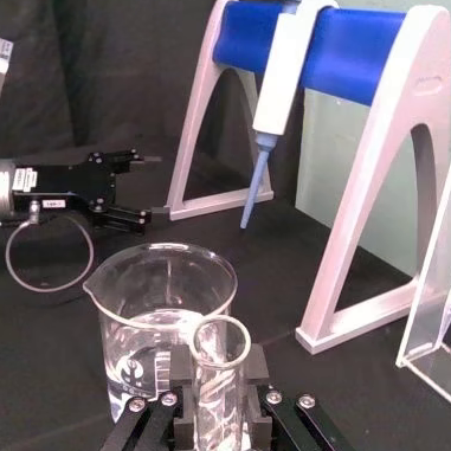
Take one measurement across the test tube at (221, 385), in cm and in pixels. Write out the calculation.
Actual span ~ 1.5 cm
Edges: (193, 385), (244, 385)
Span in the image = 244 - 193 = 51 px
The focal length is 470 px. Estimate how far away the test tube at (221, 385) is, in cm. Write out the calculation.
Distance from the camera = focal length * actual span / span in the image = 470 * 1.5 / 51 = 13.8 cm
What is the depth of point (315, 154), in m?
1.002
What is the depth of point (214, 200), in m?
0.660
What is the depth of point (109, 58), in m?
0.867
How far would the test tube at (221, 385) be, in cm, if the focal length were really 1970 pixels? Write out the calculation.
Distance from the camera = focal length * actual span / span in the image = 1970 * 1.5 / 51 = 57.9 cm
